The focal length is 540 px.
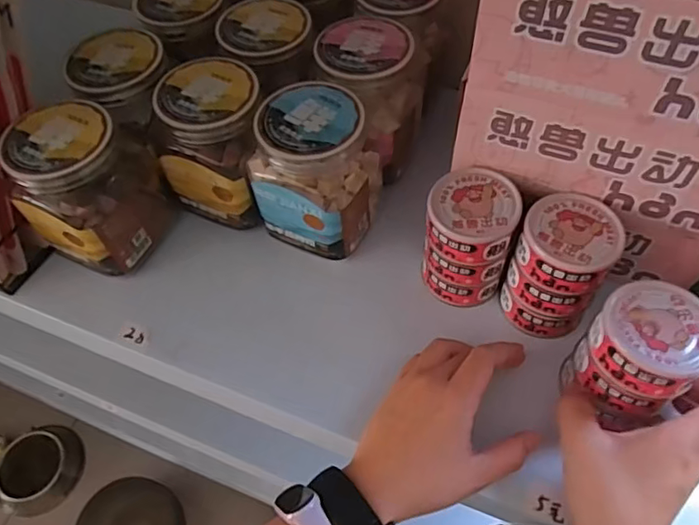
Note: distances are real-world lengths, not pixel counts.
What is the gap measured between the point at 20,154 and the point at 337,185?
9.08 inches

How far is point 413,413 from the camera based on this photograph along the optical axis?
35.1 centimetres

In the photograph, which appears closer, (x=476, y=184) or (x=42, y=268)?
(x=476, y=184)

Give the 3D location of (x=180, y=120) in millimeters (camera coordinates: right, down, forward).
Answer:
(-127, -107, 407)

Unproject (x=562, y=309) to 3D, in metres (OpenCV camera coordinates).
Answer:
(0.152, 0.033, 0.386)

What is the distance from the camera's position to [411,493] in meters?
0.330

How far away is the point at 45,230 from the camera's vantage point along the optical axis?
0.436 m

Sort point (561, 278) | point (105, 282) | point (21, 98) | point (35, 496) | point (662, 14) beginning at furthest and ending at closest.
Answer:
point (35, 496) → point (105, 282) → point (21, 98) → point (561, 278) → point (662, 14)

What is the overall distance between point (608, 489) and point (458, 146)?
9.50 inches

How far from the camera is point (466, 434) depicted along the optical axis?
34.4 cm

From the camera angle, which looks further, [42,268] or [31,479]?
[31,479]

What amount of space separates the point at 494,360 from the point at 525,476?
8.1 cm

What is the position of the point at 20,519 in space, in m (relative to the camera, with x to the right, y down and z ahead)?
(-0.717, 0.559, 1.179)

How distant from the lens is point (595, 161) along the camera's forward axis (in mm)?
357

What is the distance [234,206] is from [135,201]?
0.274 ft

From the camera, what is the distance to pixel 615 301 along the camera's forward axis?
1.100ft

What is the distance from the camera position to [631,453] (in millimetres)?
313

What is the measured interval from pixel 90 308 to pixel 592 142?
0.415 meters

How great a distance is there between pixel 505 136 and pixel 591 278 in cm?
11.1

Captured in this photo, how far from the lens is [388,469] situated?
0.337 metres

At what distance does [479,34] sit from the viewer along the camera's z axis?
321mm

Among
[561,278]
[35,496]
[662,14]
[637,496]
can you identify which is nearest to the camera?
[662,14]

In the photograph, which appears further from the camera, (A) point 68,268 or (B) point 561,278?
(A) point 68,268
